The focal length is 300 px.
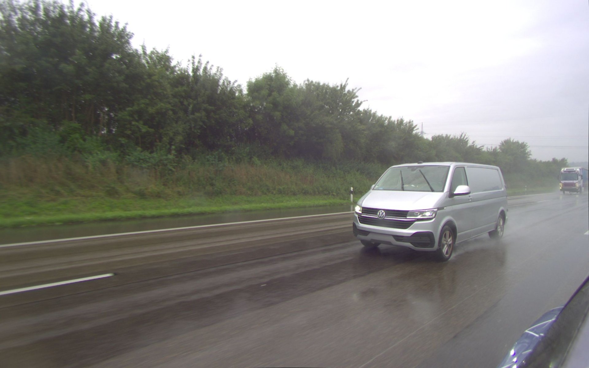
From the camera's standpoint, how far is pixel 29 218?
10.1 m

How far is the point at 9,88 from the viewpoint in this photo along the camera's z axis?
49.9ft

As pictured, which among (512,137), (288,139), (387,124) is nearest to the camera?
(288,139)

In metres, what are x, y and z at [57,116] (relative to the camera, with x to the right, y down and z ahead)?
(-13.28, -3.49, 17.37)

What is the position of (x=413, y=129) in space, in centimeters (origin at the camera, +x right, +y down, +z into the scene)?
(1536, -611, 3819)

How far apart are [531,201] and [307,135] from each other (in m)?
17.4

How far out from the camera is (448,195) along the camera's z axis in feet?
19.2

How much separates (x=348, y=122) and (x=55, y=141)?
23962mm

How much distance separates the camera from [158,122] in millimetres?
19138

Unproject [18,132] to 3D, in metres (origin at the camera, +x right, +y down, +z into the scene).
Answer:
(-14.15, -2.38, 15.82)

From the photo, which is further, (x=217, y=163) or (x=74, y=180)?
(x=217, y=163)

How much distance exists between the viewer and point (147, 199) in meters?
15.2

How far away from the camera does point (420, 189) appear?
6.23 metres

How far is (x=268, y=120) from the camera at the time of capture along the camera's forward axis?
1051 inches

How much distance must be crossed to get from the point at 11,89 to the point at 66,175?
247 inches

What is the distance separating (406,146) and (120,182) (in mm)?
33208

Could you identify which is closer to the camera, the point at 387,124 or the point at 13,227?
the point at 13,227

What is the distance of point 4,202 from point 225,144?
14.1 metres

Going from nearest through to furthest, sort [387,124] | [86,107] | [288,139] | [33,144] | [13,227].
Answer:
[13,227] → [33,144] → [86,107] → [288,139] → [387,124]

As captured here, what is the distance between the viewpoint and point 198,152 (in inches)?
806

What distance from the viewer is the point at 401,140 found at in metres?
34.4

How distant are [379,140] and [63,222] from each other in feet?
99.7

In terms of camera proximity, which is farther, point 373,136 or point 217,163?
point 373,136
